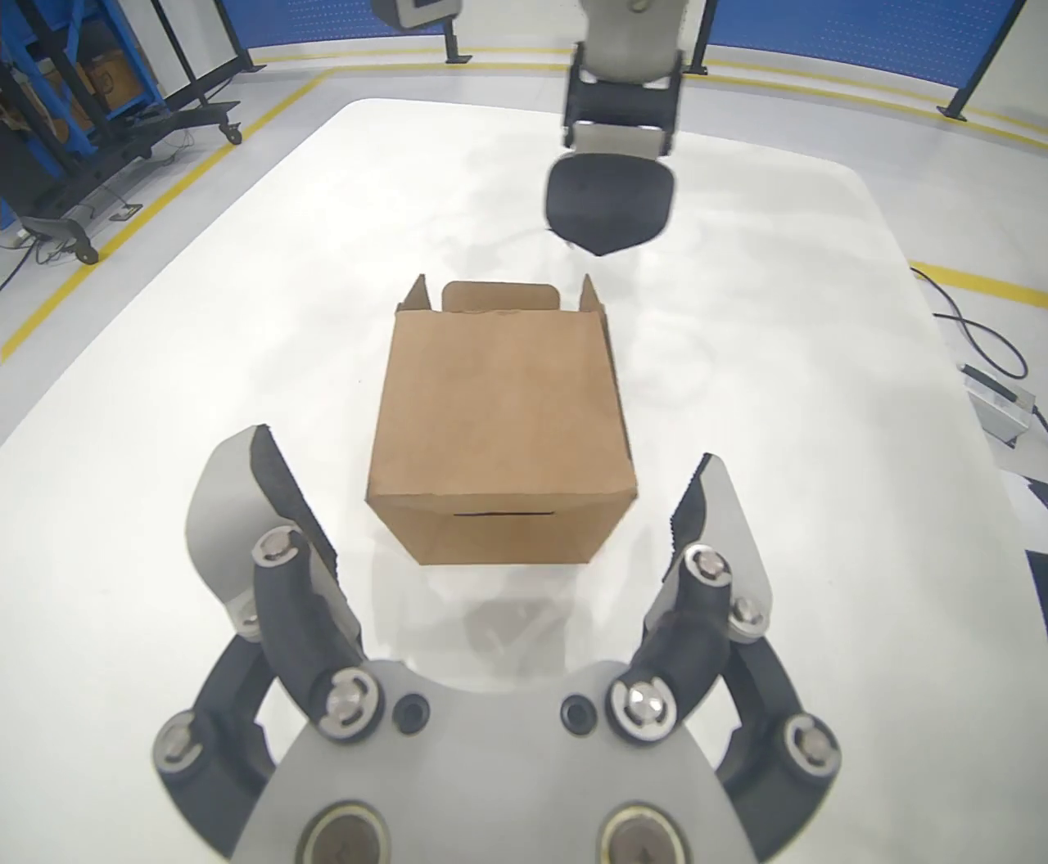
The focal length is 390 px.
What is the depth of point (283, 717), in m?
0.150
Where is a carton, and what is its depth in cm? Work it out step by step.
Location: (499, 407)
Edges: (377, 420), (624, 421)
Span in pixels = √((624 - 377)² + (421 - 420)²) = 247 px
Real span ≈ 8.0 cm
Distance from the camera = focal length × real span / span in pixels = 390 × 8.0 / 247 = 12.6 cm
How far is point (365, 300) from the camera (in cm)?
27.7
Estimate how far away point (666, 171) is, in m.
0.170
